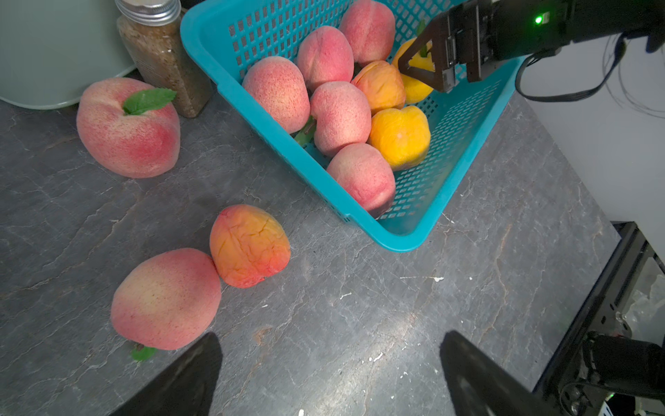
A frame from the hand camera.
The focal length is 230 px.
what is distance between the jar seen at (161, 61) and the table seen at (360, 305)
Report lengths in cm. 30
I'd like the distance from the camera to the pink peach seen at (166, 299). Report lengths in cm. 17
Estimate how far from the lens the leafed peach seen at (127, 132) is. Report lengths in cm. 19
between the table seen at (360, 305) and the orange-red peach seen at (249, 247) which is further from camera table
